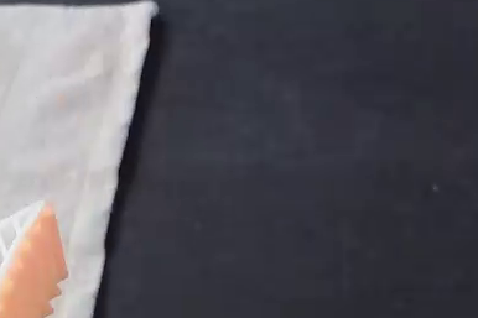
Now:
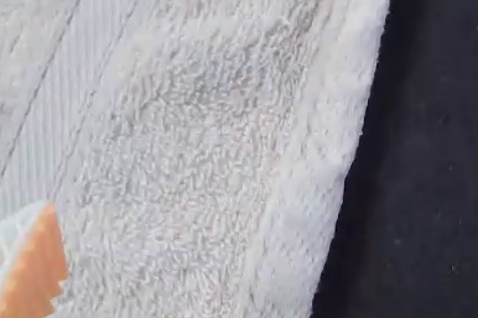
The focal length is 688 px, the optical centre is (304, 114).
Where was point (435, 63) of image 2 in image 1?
[167, 90]
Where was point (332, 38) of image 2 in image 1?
[120, 85]
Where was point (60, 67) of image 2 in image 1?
[3, 113]
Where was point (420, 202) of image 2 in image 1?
[161, 146]
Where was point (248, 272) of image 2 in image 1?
[88, 182]
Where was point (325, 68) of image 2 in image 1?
[117, 97]
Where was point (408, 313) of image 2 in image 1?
[158, 191]
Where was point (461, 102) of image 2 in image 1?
[179, 104]
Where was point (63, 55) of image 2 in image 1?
[4, 107]
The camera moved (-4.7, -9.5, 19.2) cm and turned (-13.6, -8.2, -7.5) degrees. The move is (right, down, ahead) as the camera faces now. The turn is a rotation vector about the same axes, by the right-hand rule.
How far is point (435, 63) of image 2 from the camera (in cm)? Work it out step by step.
Same point in image 1: (167, 90)
Lens distortion: small
Without the rotation = (167, 90) rotated by (13.6, 8.2, 7.5) degrees = (279, -88)
Disparity in x = 279 - 435 = -156 px
Pixels from centre = 279 - 304 = -25 px
Depth = (focal length * move right - pixels from centre * move ahead) / disparity = (688 * (-4.7) - (-25) * 19.2) / (-156) = (-3233.6 - (-480)) / (-156) = -2753.6 / (-156) = 17.7 cm
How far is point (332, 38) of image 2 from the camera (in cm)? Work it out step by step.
Same point in image 1: (120, 85)
Lens distortion: too large to triangulate
Estimated depth ~ 17.1 cm
